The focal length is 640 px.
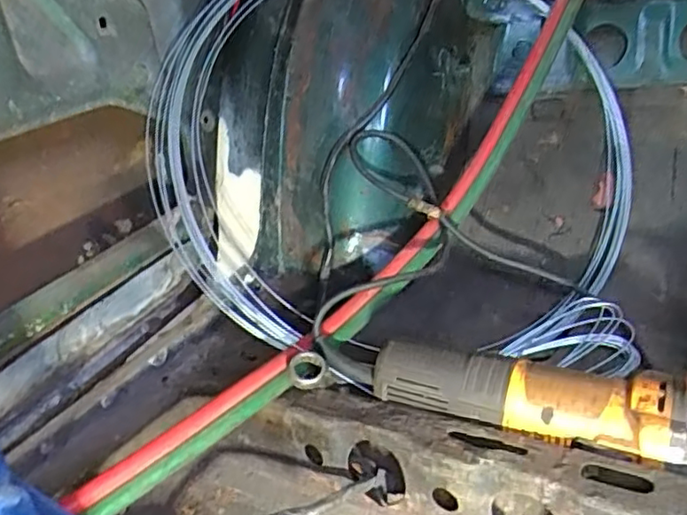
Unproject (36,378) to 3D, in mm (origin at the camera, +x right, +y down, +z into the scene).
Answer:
(-240, 95, 513)

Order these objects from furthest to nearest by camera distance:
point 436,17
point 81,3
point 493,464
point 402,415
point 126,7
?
1. point 436,17
2. point 126,7
3. point 81,3
4. point 402,415
5. point 493,464

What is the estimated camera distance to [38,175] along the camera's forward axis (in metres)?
0.637

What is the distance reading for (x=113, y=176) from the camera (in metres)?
0.733

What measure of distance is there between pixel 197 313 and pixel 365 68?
30.6cm

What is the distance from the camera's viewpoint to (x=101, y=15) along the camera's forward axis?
557 millimetres

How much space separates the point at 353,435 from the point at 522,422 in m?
0.119

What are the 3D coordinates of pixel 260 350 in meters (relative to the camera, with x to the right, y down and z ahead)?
(-0.074, 0.082, 0.574)

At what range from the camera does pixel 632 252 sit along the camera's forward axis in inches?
25.83

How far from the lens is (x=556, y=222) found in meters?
0.686

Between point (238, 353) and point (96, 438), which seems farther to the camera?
point (238, 353)

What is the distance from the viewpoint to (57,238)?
66.1 cm

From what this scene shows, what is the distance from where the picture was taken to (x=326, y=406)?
0.484m

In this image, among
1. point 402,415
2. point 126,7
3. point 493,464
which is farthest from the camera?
point 126,7

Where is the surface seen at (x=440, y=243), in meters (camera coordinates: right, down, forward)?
(0.093, -0.014, 0.617)

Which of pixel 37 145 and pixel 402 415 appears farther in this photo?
pixel 37 145

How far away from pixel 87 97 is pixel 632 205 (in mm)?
546

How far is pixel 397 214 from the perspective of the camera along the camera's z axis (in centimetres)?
65.4

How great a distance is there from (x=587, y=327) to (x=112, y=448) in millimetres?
397

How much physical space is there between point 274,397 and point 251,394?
20 mm

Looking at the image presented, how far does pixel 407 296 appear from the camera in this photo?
2.324 ft

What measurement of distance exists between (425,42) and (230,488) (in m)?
0.453

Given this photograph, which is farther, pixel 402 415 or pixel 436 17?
pixel 436 17
